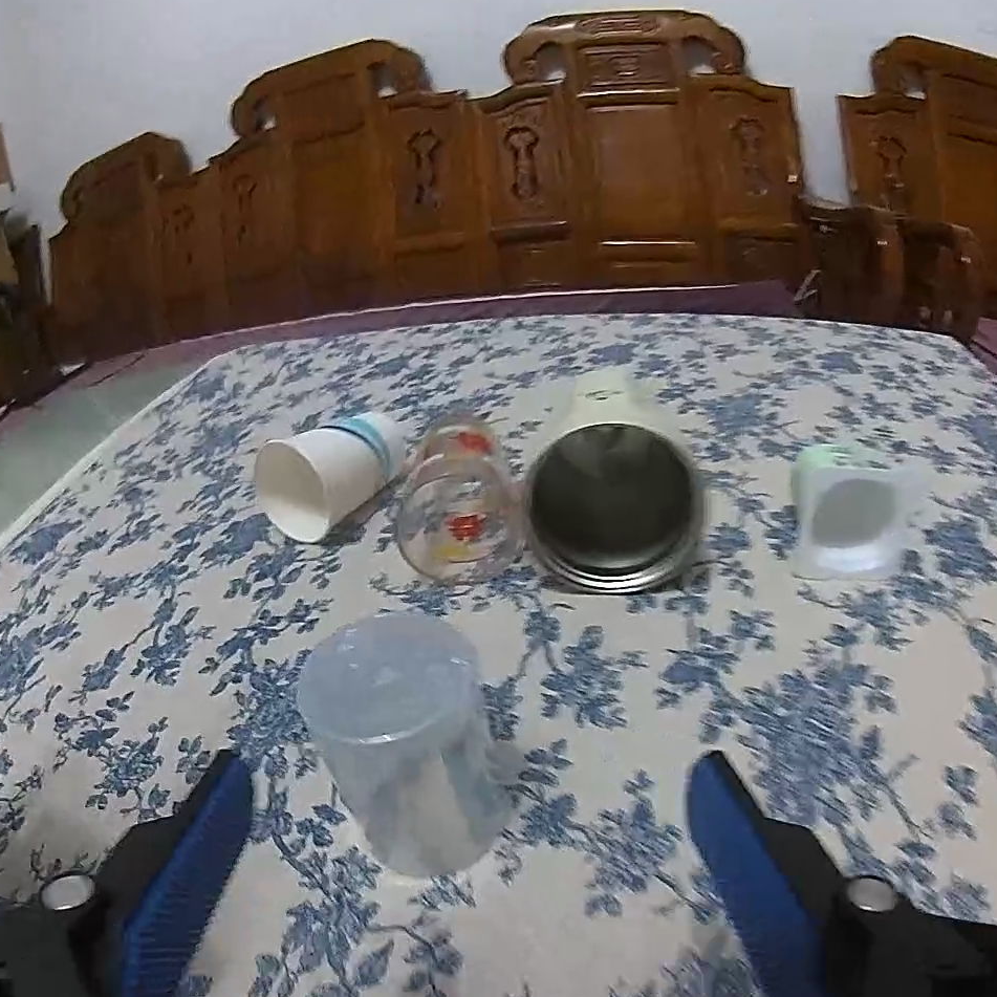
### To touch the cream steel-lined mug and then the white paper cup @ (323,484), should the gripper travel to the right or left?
left

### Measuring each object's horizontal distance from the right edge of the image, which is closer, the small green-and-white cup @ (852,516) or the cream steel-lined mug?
the small green-and-white cup

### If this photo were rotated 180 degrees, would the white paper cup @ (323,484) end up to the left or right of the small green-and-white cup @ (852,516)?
right

